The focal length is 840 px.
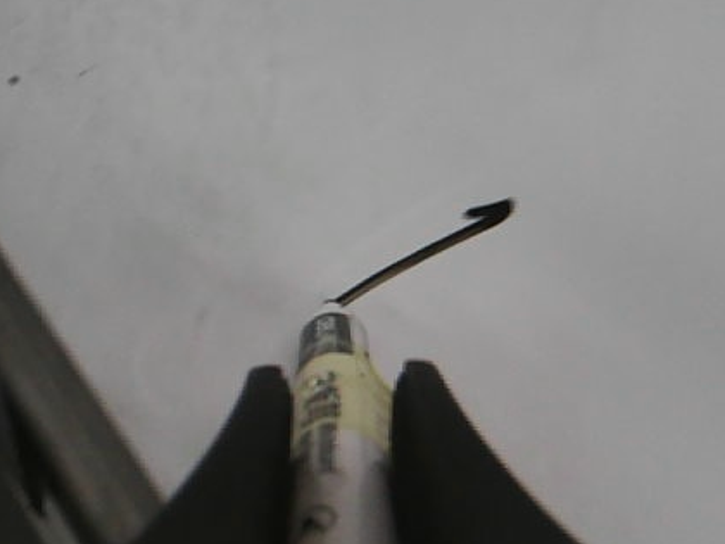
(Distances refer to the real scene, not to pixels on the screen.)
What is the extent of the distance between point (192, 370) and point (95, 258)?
4.7 centimetres

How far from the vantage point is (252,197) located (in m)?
0.229

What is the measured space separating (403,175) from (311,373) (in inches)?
4.19

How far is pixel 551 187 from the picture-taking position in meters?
0.199

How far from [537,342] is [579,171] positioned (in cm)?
4.1

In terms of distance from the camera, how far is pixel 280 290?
220 millimetres

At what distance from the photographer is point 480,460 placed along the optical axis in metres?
0.089

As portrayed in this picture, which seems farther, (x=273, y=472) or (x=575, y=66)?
(x=575, y=66)

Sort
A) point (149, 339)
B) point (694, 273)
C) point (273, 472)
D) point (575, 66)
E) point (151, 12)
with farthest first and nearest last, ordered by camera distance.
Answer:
point (151, 12) → point (149, 339) → point (575, 66) → point (694, 273) → point (273, 472)

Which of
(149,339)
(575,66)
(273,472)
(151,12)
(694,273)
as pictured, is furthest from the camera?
(151,12)

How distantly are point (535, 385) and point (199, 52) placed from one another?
5.39 inches

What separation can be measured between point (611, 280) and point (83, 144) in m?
0.158

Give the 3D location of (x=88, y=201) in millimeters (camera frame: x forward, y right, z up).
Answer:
(246, -80, 21)

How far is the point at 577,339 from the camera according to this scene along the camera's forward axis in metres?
0.189

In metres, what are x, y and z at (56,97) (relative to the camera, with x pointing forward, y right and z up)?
(0.260, -0.096, 0.054)

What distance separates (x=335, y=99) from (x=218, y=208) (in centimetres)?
4.4

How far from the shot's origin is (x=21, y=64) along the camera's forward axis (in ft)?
0.881

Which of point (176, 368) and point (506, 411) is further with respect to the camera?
point (176, 368)

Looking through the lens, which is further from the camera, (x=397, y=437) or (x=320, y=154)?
(x=320, y=154)

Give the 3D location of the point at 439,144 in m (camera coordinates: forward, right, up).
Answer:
(0.212, 0.019, 0.032)

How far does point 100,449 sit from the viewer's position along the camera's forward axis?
0.222 meters

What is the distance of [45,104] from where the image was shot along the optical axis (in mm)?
261

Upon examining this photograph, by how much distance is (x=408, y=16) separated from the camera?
8.85 inches
